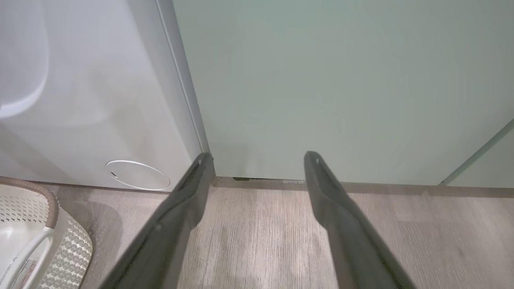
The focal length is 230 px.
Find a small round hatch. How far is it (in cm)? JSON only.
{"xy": [134, 174], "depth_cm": 42.1}
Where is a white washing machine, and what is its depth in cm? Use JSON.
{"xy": [81, 117], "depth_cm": 30.3}
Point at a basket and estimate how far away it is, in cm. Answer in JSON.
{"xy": [27, 265], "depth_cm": 27.0}
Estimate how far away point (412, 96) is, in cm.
26.7
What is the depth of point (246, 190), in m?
0.518
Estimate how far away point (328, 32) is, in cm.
21.3
